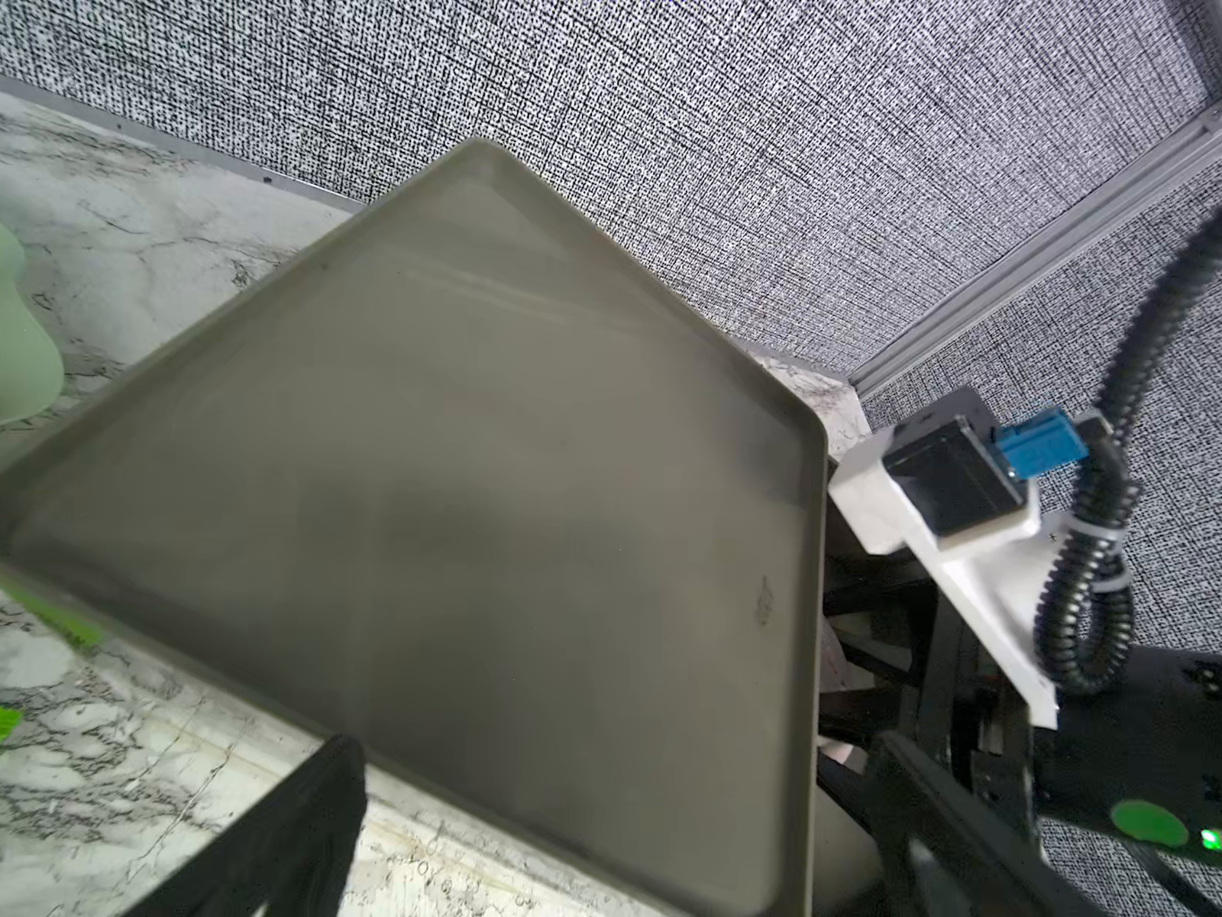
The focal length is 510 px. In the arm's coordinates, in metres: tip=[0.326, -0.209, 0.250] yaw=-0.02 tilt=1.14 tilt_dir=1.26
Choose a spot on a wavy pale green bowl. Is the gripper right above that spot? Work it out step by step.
Wavy pale green bowl: at (2, 341)
Going straight down, the gripper lands at: (520, 767)
Offset right in the image ≈ -0.196 m
Offset up in the image ≈ 0.156 m
Image right, in the arm's axes = (cos(yaw), sin(yaw)) = (cos(-0.02), sin(-0.02)) = (1.000, -0.020)
Image up, in the arm's axes = (-sin(yaw), cos(yaw)) = (0.020, 1.000)
Move = offset right × image right + offset up × image up = -0.196 × (1.000, -0.020) + 0.156 × (0.020, 1.000) = (-0.193, 0.160) m
Target = tip + move = (0.326, -0.209) + (-0.193, 0.160) = (0.133, -0.049) m
Distance to move = √((-0.193)² + 0.160²) = 0.251 m
Lined up (within 0.02 m)? 0.251 ≥ 0.02, so no
